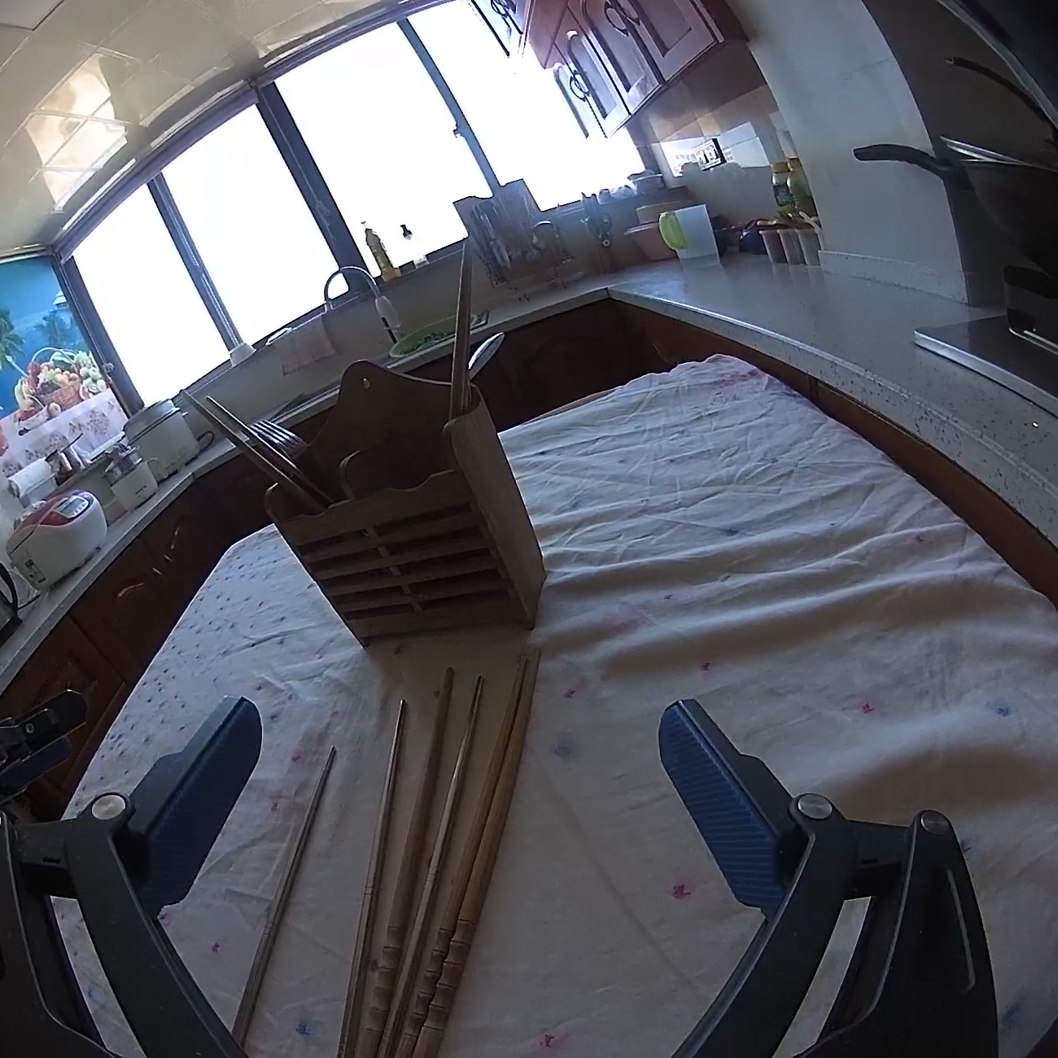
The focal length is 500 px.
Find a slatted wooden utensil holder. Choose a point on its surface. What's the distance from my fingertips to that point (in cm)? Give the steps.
Where the fingertips would meet: at (460, 696), depth ≈ 12.9 cm
Slatted wooden utensil holder: at (430, 541), depth ≈ 30.3 cm
Forward = object depth − fingertip depth = 30.3 − 12.9 = 17.4 cm
Right of the fingertips ≈ -1.7 cm
Down from the fingertips ≈ -4.7 cm
Total distance = √(forward² + right² + down²) = √(17.4² + (-1.7)² + (-4.7)²) = 18.1 cm
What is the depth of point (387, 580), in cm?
33.0
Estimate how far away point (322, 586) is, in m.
0.354
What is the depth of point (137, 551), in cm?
122.9
